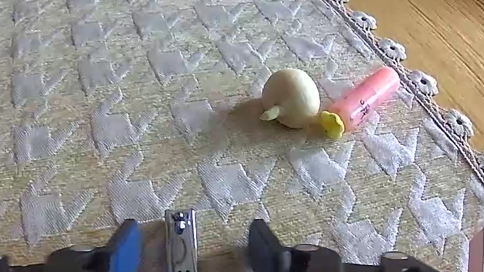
> Can you estimate how wide the cream garlic-shaped ball actually is? Measure in centimeters. No need to be exact.
3
